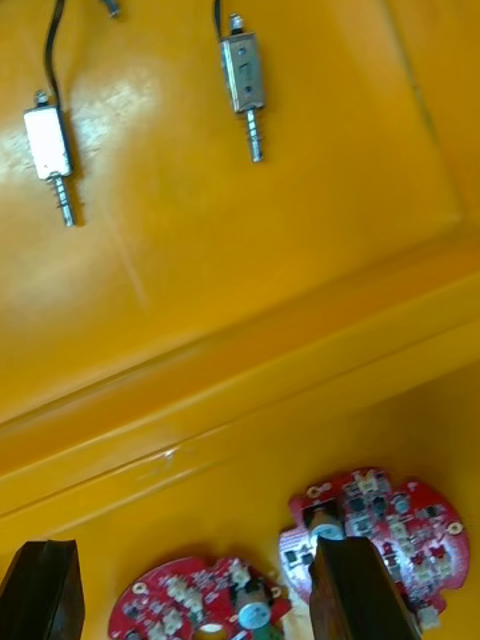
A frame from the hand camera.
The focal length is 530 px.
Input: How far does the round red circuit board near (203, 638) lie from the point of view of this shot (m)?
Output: 0.279
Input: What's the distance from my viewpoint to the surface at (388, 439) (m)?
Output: 0.265
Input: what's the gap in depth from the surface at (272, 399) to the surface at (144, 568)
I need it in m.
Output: 0.078
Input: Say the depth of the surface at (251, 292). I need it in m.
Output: 0.248
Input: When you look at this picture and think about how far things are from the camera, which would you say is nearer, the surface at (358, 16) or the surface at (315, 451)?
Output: surface at (358, 16)
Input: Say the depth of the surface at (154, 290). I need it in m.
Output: 0.245
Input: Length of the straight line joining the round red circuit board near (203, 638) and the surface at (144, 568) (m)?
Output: 0.051
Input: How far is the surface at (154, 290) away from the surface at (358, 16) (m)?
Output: 0.151
